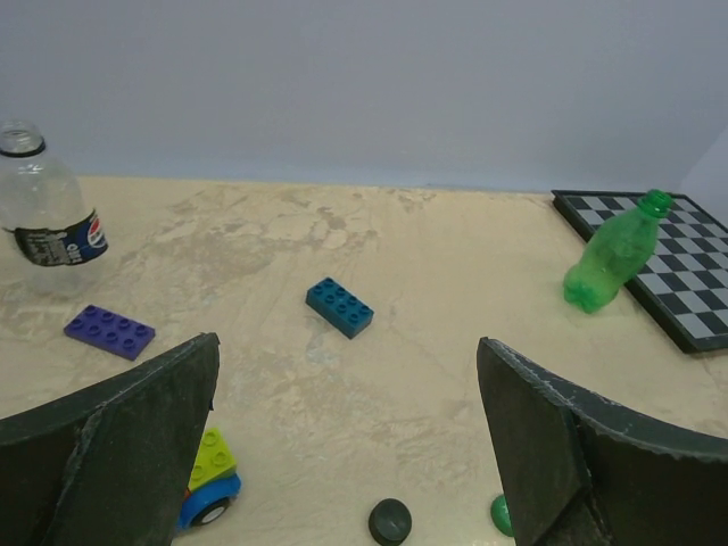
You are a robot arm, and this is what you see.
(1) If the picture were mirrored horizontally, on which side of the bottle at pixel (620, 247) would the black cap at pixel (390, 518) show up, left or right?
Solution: Right
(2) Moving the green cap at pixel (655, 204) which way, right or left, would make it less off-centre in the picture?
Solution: Left
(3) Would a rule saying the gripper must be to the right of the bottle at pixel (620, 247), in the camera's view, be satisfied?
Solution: No
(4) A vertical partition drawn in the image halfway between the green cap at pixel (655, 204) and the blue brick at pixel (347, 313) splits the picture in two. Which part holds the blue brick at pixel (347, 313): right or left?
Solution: Left
